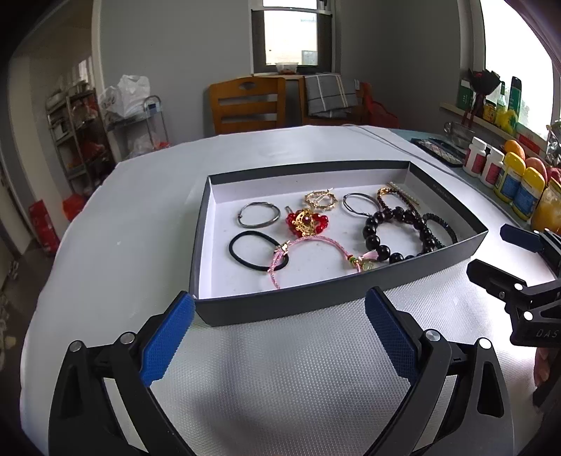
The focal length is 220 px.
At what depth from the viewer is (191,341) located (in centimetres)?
13.7

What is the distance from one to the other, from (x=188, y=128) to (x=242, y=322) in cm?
124.9

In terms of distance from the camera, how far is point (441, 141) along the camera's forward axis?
0.52m

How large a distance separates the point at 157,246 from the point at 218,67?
1.17m

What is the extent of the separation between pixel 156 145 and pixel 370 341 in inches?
46.88

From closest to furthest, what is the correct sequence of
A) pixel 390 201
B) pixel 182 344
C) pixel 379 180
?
pixel 182 344
pixel 390 201
pixel 379 180

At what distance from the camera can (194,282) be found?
13.0 centimetres

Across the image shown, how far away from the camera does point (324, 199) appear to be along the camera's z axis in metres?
0.26

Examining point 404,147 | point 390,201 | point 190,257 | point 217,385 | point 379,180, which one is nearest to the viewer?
point 217,385

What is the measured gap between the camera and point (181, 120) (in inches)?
40.29

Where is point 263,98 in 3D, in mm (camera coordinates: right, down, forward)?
(-96, -731, 1020)

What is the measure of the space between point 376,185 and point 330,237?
140mm

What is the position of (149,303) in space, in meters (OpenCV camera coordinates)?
(-0.117, 0.064, 0.159)

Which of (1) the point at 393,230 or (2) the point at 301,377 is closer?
(2) the point at 301,377

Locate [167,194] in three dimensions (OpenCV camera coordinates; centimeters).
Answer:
(-17.5, -5.7, 29.7)

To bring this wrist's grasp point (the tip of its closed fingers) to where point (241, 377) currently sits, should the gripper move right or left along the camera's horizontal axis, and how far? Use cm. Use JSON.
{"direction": "left", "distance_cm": 2.6}

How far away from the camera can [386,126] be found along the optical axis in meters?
0.98

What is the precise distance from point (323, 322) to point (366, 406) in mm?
73

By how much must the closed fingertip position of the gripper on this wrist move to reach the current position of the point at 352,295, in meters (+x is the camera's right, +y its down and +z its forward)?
(0.054, 0.013, 0.021)

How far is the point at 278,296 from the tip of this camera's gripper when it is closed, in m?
0.005

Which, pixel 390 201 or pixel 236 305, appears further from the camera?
pixel 390 201

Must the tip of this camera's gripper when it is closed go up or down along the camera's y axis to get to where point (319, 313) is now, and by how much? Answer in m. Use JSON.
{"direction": "down", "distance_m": 0.028}

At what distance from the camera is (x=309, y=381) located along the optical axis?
0.381 feet

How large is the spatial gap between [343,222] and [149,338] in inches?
8.28

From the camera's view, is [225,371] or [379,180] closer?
[225,371]

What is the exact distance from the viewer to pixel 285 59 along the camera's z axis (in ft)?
3.33

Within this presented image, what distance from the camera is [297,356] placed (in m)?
0.13
